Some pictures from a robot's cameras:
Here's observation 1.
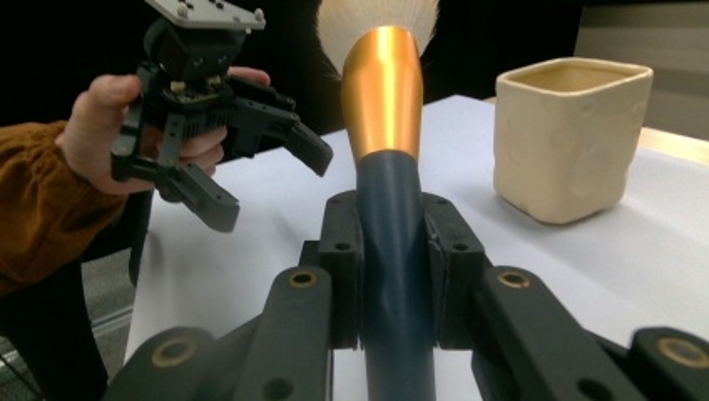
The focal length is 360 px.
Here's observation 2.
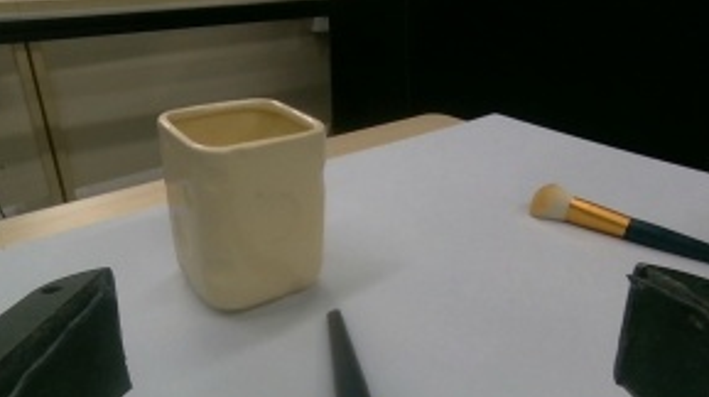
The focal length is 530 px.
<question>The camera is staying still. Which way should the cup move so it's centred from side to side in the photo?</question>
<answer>right</answer>
